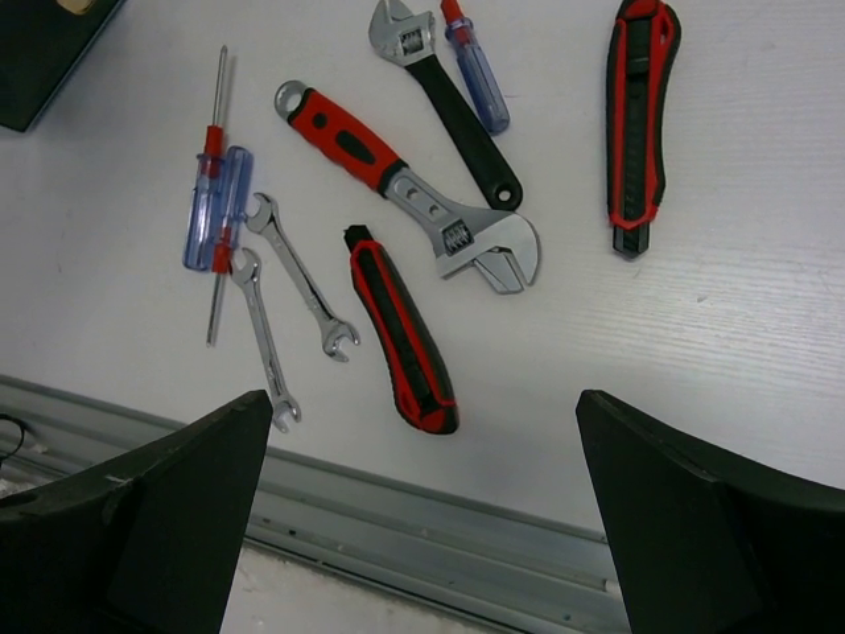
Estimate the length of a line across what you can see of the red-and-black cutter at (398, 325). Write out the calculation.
Physical size ~ 15.3 cm
Opposite edges: (364, 226), (437, 434)
Size in pixels = sqrt((437 - 364)**2 + (434 - 226)**2) = 220 px
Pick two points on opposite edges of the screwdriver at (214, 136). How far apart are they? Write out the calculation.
Physical size ~ 18.9 cm
Opposite edges: (196, 269), (227, 53)
Size in pixels = sqrt((227 - 196)**2 + (269 - 53)**2) = 218 px
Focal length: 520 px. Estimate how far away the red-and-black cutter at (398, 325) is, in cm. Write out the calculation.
Distance from the camera = focal length * physical size / size in pixels = 520 * 15.3 / 220 = 36.2 cm
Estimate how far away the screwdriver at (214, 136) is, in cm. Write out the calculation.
Distance from the camera = focal length * physical size / size in pixels = 520 * 18.9 / 218 = 45.1 cm
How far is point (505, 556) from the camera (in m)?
0.33
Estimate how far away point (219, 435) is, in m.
0.11
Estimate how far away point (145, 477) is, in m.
0.09
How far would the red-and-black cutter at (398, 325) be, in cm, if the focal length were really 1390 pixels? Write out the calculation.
Distance from the camera = focal length * physical size / size in pixels = 1390 * 15.3 / 220 = 96.7 cm
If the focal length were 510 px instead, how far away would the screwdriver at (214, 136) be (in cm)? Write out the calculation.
Distance from the camera = focal length * physical size / size in pixels = 510 * 18.9 / 218 = 44.2 cm
